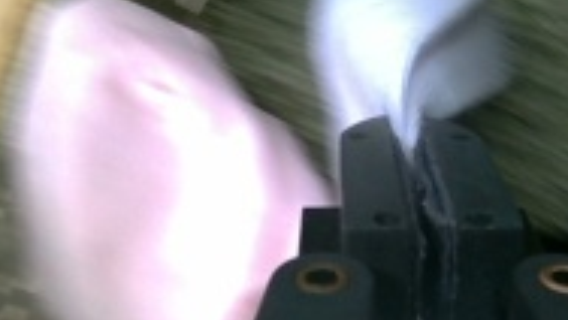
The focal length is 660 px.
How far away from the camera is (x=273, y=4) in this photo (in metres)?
0.21

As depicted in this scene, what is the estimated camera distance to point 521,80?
174 mm

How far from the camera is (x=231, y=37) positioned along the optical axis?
0.22m

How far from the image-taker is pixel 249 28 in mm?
217

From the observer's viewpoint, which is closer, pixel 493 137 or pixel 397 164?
pixel 397 164

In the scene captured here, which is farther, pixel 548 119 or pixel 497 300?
pixel 548 119

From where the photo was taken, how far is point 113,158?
16.2cm

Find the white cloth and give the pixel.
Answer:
(403, 22)

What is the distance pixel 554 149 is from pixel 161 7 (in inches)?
4.83

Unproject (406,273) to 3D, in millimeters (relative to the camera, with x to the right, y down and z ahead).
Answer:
(15, 14, 80)

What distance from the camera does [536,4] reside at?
0.17 meters

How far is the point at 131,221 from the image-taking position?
0.534 ft

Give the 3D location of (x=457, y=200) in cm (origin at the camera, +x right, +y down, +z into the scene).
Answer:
(2.2, 0.5, 8.3)

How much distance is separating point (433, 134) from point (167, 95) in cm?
7.6

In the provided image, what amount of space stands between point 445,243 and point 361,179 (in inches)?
0.63

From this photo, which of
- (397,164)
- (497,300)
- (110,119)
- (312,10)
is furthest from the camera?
(312,10)

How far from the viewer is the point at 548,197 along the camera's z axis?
0.17m

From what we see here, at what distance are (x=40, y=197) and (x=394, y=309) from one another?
114 mm
